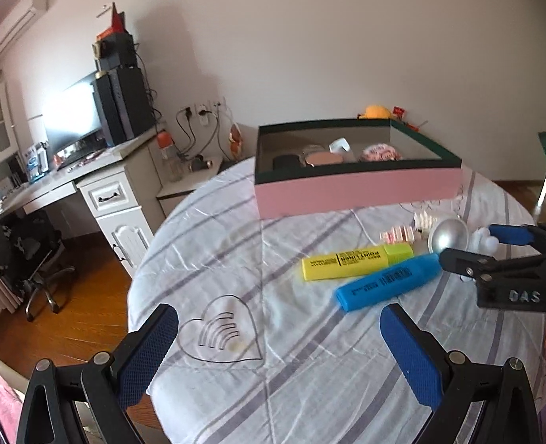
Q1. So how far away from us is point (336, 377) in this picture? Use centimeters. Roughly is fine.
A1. 13cm

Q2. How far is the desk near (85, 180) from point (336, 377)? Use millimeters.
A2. 1151mm

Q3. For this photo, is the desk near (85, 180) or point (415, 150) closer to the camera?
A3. point (415, 150)

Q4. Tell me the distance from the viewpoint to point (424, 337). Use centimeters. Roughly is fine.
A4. 7cm

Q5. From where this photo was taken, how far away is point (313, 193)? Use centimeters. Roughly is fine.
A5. 27cm

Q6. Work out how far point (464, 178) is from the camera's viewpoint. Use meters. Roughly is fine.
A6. 0.31m

